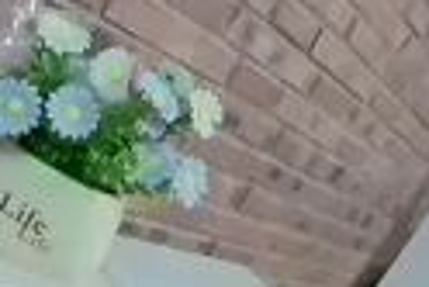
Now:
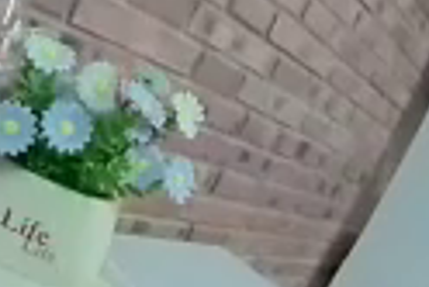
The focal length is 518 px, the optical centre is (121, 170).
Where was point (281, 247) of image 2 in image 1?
[306, 273]
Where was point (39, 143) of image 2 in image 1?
[42, 125]
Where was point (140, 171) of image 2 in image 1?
[148, 168]
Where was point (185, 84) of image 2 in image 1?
[214, 89]
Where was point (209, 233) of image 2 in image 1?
[232, 250]
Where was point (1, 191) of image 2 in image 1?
[2, 174]
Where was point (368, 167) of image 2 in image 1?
[404, 200]
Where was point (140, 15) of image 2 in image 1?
[176, 16]
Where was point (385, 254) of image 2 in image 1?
out of view
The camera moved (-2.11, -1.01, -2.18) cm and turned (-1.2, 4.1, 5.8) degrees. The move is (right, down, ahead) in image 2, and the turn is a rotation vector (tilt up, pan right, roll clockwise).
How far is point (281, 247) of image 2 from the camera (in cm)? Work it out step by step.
Match in image 1: (306, 273)
Lens distortion: too large to triangulate
Depth by eye ~ 121.7 cm
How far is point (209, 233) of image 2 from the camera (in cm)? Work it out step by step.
Match in image 1: (232, 250)
Lens distortion: small
Without the rotation = (232, 250) rotated by (1.2, -4.1, -5.8) degrees = (200, 228)
Shift in x = 200 - 209 = -9 px, too small to triangulate
Depth by eye ~ 100.6 cm
